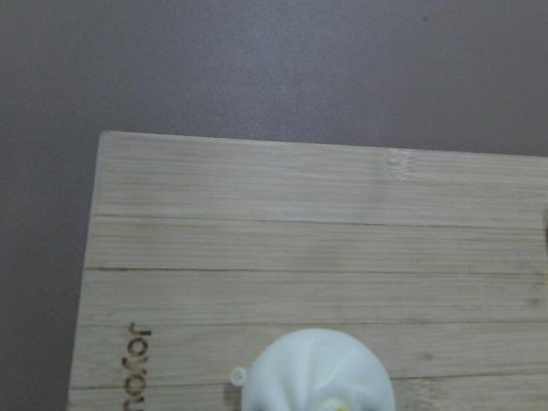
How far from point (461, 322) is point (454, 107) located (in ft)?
0.42

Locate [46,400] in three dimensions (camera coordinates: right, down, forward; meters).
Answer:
(-0.091, 0.078, 0.175)

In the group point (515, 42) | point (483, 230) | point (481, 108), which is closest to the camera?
point (483, 230)

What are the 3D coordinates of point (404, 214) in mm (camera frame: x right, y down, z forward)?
(63, 4, 212)

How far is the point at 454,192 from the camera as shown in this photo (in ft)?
0.72

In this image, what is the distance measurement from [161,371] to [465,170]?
17.4 cm

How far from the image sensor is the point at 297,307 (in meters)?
0.19

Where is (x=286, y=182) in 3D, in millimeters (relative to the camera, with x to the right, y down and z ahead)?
(6, -11, 206)

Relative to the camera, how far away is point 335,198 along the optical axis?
208 millimetres

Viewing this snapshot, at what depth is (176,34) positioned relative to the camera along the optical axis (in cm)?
24.0

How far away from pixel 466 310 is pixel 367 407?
8.1cm

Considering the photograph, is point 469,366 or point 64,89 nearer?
point 469,366

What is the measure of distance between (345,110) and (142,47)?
0.12 metres

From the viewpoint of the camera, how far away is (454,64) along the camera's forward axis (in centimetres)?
26.9

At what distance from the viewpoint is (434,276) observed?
20.4 centimetres

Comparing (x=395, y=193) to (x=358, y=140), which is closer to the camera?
(x=395, y=193)

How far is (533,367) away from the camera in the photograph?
7.79 inches

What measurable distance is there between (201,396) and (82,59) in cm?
17.5

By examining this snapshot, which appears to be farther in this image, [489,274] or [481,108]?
[481,108]

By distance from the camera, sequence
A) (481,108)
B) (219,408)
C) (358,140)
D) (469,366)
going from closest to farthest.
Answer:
(219,408) < (469,366) < (358,140) < (481,108)

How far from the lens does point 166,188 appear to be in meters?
0.20

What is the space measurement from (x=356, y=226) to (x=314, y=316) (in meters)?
0.05

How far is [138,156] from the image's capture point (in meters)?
0.20
